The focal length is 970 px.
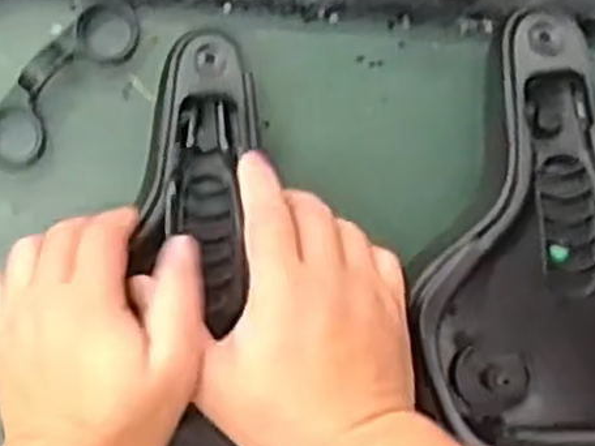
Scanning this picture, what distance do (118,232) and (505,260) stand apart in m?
0.214

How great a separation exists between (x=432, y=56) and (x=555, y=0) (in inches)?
2.87

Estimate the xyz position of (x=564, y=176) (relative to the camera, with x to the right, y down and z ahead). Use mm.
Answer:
(141, -27, 581)

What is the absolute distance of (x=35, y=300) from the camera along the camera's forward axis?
0.465m

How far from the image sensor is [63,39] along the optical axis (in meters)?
0.564

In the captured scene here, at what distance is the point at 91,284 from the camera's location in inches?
18.20

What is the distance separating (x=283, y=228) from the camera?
0.493 m

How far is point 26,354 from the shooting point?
1.485ft

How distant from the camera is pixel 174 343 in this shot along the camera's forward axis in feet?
1.498

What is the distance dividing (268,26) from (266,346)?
0.236m

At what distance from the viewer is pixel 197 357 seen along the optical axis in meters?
0.468

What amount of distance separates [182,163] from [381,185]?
13.1 cm

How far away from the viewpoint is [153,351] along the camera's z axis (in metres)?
0.452

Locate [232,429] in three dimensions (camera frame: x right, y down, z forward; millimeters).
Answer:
(-32, 98, 472)

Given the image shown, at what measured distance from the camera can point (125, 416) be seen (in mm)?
440

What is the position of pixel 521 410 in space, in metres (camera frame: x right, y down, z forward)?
(0.116, 0.101, 0.579)
